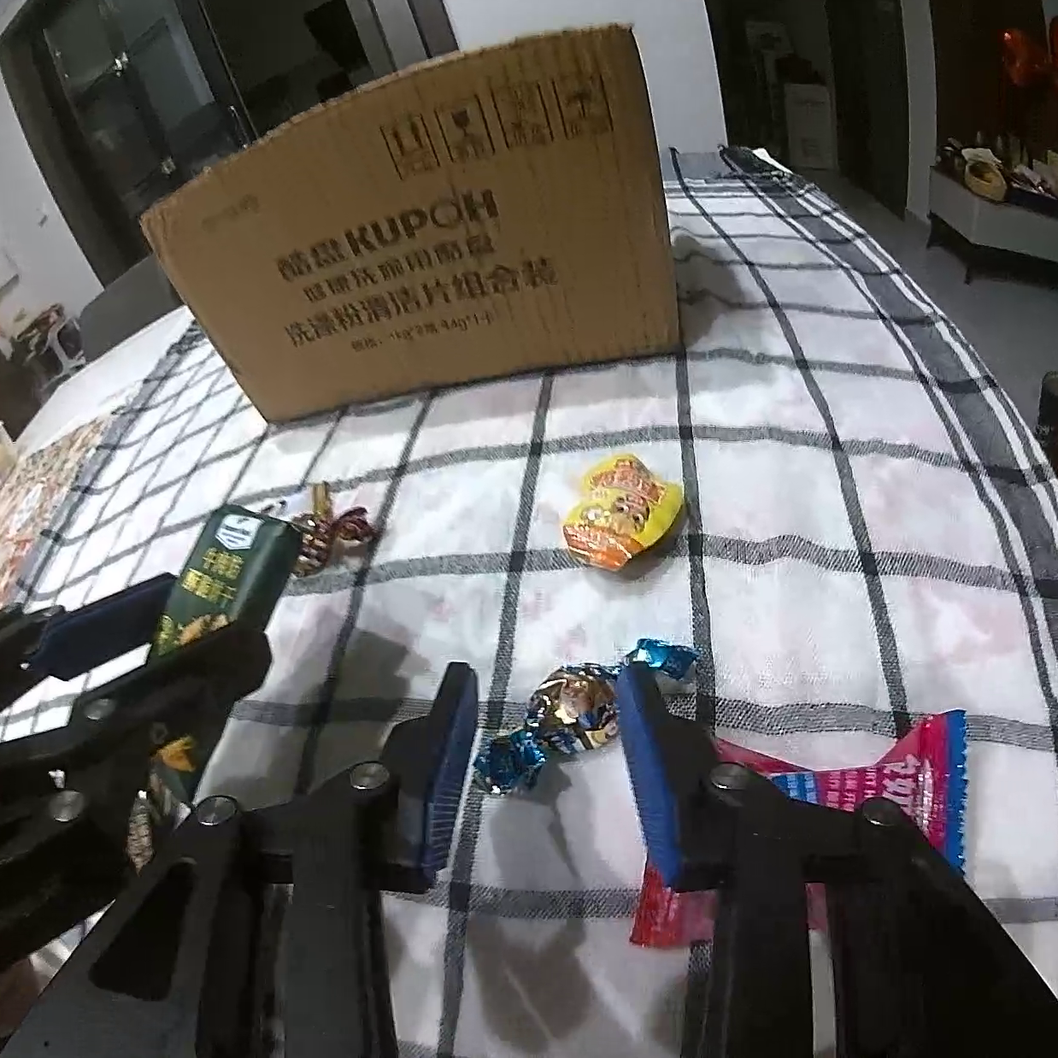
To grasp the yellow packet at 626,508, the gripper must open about 2.7 cm.
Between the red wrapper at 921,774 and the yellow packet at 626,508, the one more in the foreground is the red wrapper.
